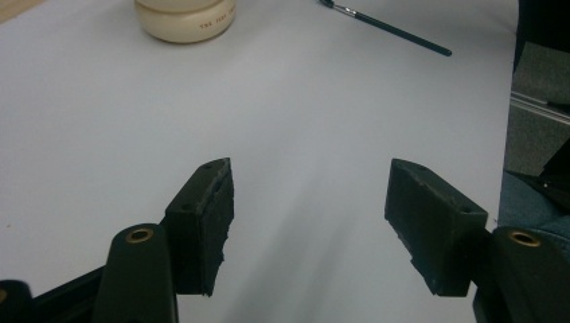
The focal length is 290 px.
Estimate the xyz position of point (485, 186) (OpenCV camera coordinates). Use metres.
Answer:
(0.154, 0.019, 0.222)

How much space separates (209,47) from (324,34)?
125 mm

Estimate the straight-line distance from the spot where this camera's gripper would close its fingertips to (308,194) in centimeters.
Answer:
10.1

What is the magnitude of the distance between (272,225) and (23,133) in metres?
0.215

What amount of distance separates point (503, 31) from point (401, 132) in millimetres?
216

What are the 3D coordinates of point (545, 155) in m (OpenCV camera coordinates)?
(0.906, -0.022, 1.008)

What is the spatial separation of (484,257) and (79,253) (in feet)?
0.705

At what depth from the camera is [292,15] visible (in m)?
0.336

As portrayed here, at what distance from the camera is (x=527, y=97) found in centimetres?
115.5

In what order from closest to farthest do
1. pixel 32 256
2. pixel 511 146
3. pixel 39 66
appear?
pixel 32 256 → pixel 39 66 → pixel 511 146

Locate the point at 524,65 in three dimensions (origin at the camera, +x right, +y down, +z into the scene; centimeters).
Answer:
(104.3, -42.0, 125.9)

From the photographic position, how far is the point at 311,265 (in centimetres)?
18.6

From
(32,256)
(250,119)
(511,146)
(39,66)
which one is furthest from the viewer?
(511,146)

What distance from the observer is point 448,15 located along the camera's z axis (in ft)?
1.143

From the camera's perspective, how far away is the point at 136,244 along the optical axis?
0.064 metres

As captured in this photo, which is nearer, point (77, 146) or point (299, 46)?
point (77, 146)

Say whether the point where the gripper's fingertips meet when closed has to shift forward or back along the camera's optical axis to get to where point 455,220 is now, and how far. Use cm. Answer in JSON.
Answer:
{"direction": "back", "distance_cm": 4.2}

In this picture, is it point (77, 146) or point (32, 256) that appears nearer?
point (32, 256)

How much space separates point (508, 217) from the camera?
31.1 centimetres

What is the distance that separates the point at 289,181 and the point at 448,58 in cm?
22.5

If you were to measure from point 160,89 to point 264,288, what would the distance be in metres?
0.195

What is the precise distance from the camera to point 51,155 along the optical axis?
22.3 centimetres

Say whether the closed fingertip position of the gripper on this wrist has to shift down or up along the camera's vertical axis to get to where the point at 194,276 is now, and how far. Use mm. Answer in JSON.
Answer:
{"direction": "down", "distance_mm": 21}

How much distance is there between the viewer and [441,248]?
7.5 centimetres

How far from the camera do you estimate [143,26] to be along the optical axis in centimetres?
29.4

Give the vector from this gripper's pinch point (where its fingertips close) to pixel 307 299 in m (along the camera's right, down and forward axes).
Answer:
(0.004, 0.075, 0.062)

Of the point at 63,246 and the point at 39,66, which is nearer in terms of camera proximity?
the point at 63,246
